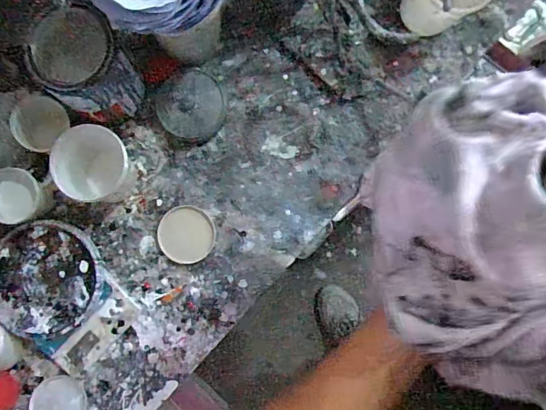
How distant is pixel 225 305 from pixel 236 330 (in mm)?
37

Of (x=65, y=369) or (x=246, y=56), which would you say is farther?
(x=246, y=56)

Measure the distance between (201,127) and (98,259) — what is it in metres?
0.229

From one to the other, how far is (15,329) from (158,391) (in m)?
0.202

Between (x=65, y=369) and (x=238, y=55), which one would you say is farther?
(x=238, y=55)

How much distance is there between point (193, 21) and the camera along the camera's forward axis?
48.3cm

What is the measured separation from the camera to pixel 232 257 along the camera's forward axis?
1.971 ft

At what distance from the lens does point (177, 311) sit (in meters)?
0.584

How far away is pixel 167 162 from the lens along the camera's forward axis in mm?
615

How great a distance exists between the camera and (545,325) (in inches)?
8.89

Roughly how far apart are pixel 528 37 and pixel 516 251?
0.745 m

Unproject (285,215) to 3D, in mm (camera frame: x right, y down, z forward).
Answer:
(15, 16, 616)

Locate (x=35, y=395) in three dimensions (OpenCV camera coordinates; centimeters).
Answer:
(-31.8, 25.4, 54.1)

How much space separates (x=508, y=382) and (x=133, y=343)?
0.464m

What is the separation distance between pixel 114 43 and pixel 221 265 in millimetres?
311

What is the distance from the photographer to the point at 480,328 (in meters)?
0.230

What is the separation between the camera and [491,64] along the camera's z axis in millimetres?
798

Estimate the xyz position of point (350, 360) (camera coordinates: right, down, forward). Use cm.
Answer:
(10.4, 21.2, 59.5)

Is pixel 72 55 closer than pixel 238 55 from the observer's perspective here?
Yes

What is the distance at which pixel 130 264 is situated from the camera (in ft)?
1.941

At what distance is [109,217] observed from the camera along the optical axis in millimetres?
601
